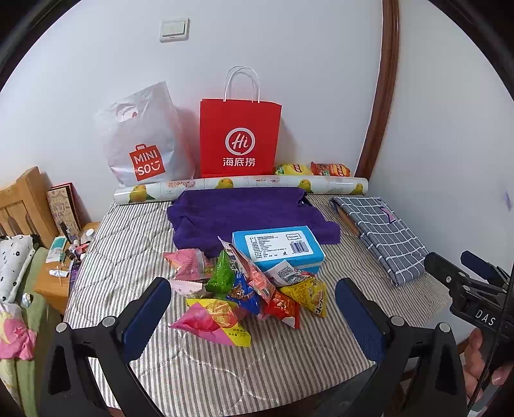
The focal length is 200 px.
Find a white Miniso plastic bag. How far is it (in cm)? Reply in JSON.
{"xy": [140, 131], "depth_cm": 39.7}
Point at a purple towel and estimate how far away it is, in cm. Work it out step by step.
Location: (200, 216)
Endpoints: (172, 225), (324, 217)
Apparent span = sqrt((324 - 172)^2 + (225 - 217)^2) = 152 px
Actual span: about 36.1 cm
Depth = focal length * actual span / apparent span = 200 * 36.1 / 152 = 47.5 cm
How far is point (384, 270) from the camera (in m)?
0.386
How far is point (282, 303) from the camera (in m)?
0.277
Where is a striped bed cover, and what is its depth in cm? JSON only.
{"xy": [190, 375], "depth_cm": 20.3}
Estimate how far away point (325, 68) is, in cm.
49.8
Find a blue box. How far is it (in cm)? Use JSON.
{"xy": [295, 245], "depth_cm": 34.9}
